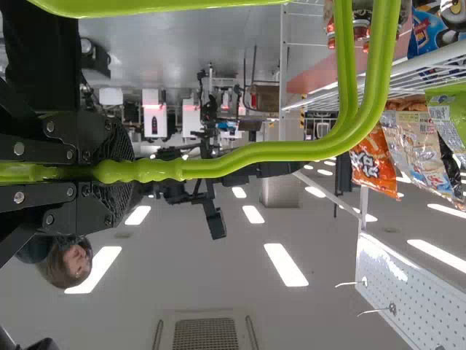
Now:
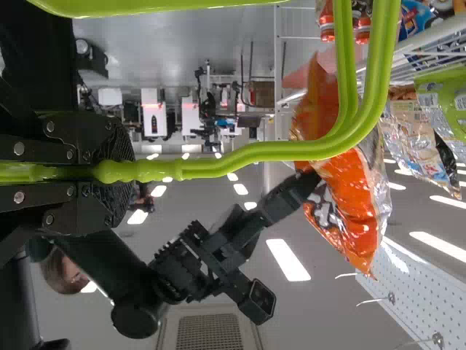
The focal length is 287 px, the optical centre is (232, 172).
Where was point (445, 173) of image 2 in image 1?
[449, 185]
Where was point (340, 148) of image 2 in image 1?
moved
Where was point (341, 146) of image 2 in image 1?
moved
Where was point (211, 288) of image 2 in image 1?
moved
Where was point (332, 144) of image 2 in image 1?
moved
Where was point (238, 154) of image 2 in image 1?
moved
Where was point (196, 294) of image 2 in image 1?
moved
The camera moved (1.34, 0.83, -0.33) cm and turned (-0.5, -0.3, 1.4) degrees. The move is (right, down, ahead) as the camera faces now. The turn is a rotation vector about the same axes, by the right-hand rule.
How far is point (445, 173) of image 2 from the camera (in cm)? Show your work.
Match in image 1: (449, 185)
Lens distortion: small
Without the rotation = (449, 185) rotated by (0.5, 0.3, -1.4) degrees = (452, 177)
Disparity in x = 452 - 445 = 7 px, too small to triangulate
Depth by eye ≈ 64.8 cm
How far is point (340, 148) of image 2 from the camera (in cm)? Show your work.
Match in image 1: it moved, so can't triangulate
Depth by eye ≈ 13.7 cm
